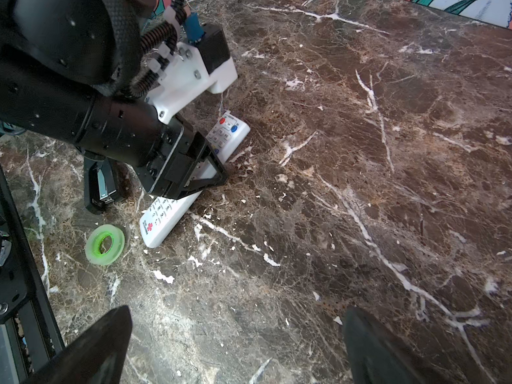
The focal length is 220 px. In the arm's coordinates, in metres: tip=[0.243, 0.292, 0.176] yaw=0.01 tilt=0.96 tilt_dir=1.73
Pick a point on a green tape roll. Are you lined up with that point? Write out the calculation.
Green tape roll: at (108, 230)
Going straight down, the gripper lands at: (263, 317)
Offset right in the picture ≈ -0.207 m
Offset up in the picture ≈ 0.100 m
Picture right, in the arm's axes = (cos(yaw), sin(yaw)) = (cos(0.01), sin(0.01)) = (1.000, 0.010)
Picture up, in the arm's axes = (-sin(yaw), cos(yaw)) = (-0.010, 1.000)
Move = offset right * picture right + offset up * picture up = -0.207 * (1.000, 0.010) + 0.100 * (-0.010, 1.000) = (-0.208, 0.098) m
Goal = tip + move = (0.243, 0.292) + (-0.208, 0.098) = (0.035, 0.390) m
Length of the move = sqrt((-0.208)^2 + 0.098^2) = 0.230 m
Lined up (within 0.02 m)? 0.230 >= 0.02, so no
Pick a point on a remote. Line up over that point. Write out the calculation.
Remote: at (225, 136)
Going straight down, the gripper lands at: (263, 317)
Offset right in the picture ≈ -0.028 m
Offset up in the picture ≈ 0.182 m
Picture right, in the arm's axes = (cos(yaw), sin(yaw)) = (cos(0.01), sin(0.01)) = (1.000, 0.010)
Picture up, in the arm's axes = (-sin(yaw), cos(yaw)) = (-0.010, 1.000)
Move = offset right * picture right + offset up * picture up = -0.028 * (1.000, 0.010) + 0.182 * (-0.010, 1.000) = (-0.030, 0.182) m
Goal = tip + move = (0.243, 0.292) + (-0.030, 0.182) = (0.213, 0.474) m
Length of the move = sqrt((-0.030)^2 + 0.182^2) = 0.184 m
Lined up already (within 0.02 m)? 0.184 >= 0.02, so no
